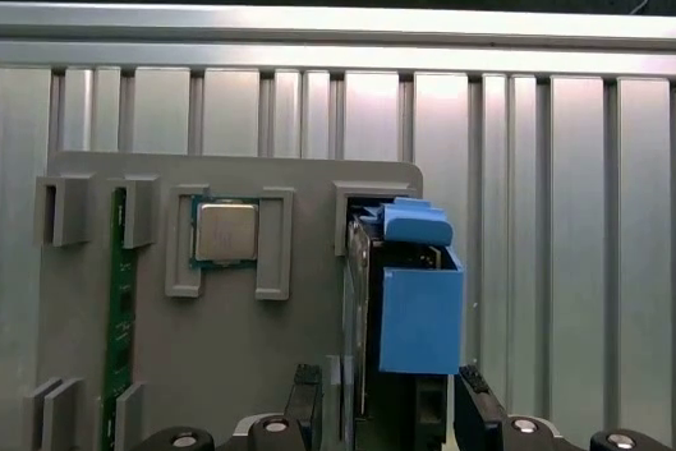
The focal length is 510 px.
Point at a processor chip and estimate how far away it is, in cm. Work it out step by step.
Pixel: (226, 233)
Opposite edges: (197, 232), (257, 232)
Apparent span = 257 - 197 = 60 px
Physical span ≈ 3.1 cm
Depth = focal length · physical span / apparent span = 510 · 3.1 / 60 = 26.4 cm
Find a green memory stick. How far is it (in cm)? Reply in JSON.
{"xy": [119, 313], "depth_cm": 25.1}
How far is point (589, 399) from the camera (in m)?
0.281
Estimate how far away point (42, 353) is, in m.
0.267
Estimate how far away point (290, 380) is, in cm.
27.0
